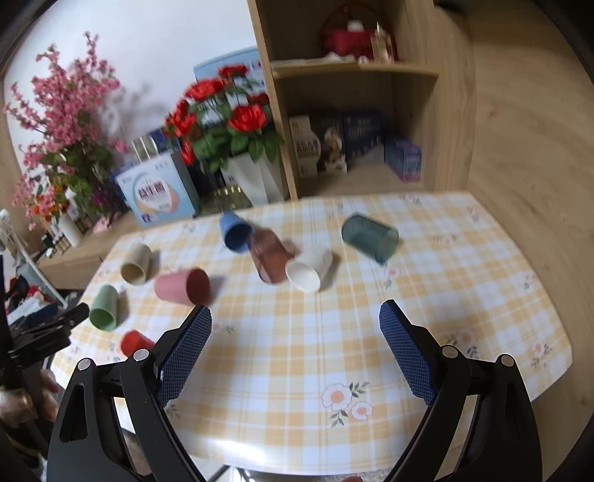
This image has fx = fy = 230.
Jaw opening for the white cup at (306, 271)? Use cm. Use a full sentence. The white cup at (306, 271) is approximately 5.7 centimeters in width.
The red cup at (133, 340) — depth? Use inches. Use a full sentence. The camera sees the red cup at (133, 340) at a depth of 10.8 inches.
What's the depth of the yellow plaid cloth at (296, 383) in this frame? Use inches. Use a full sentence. From the lens, the yellow plaid cloth at (296, 383) is about 10.5 inches away.
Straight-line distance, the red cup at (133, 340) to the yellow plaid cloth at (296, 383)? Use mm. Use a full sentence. The distance from the red cup at (133, 340) to the yellow plaid cloth at (296, 383) is 259 millimeters.
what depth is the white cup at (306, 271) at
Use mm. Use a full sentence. In this image, the depth of the white cup at (306, 271) is roughly 379 millimeters.
